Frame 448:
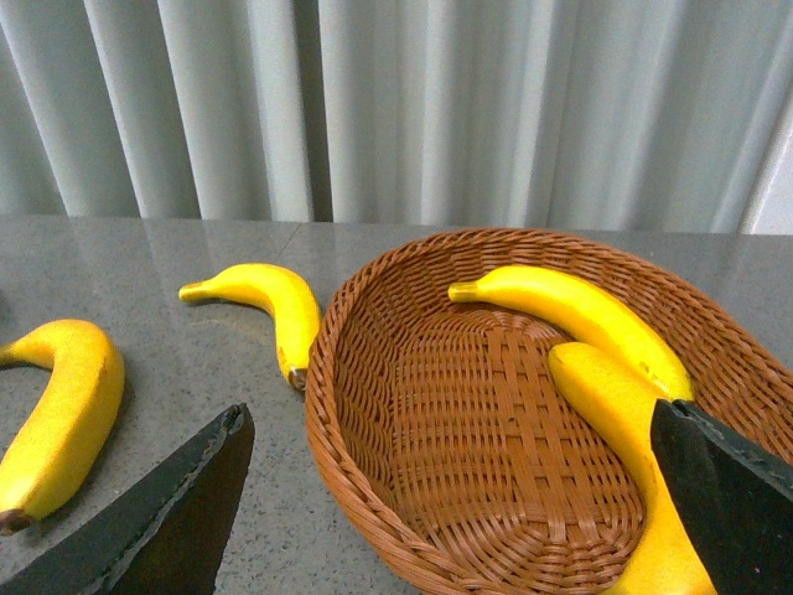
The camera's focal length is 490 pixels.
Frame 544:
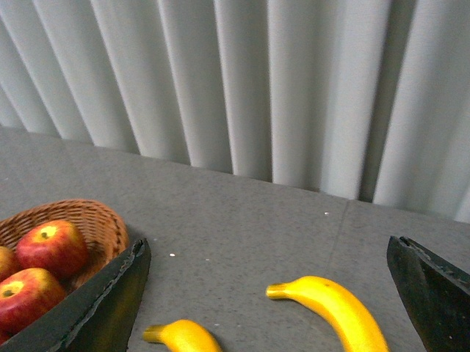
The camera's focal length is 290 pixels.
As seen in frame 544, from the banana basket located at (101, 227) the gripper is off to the right.
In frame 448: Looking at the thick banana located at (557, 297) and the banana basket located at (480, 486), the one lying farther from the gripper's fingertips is the thick banana.
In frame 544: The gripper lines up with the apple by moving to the left.
